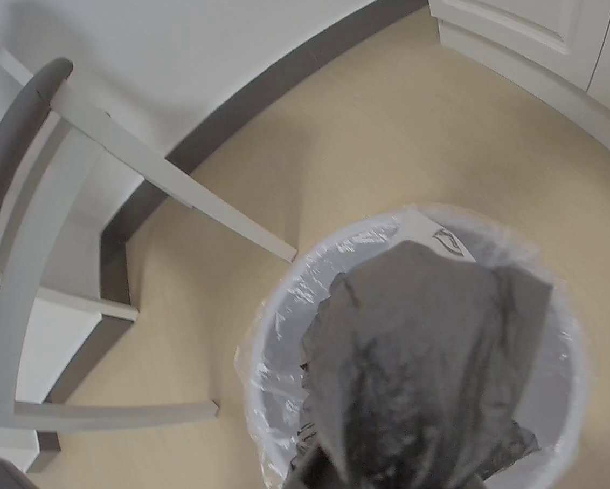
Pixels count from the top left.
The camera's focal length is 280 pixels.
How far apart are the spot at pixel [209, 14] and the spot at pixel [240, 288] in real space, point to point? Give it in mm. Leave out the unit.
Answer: 593
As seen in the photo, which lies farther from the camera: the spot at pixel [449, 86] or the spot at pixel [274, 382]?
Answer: spot at pixel [449, 86]
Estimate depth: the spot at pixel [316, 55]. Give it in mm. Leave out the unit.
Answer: 684
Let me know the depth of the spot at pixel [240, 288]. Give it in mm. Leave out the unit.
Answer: 564
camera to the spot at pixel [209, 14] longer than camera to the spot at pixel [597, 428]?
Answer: yes
